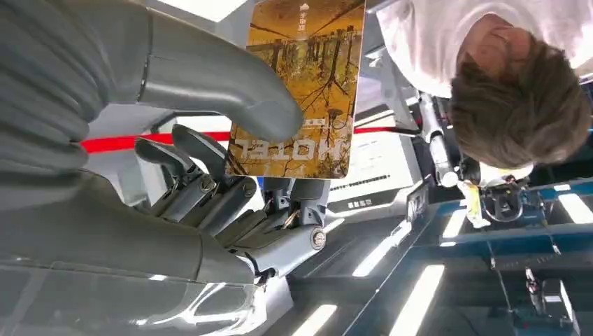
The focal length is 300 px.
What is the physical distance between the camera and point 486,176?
1607mm

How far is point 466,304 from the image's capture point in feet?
8.829

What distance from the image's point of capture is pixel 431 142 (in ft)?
5.822

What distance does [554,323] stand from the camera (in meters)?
1.548

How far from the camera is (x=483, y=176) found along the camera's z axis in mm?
1612

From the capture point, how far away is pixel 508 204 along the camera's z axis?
1645 millimetres
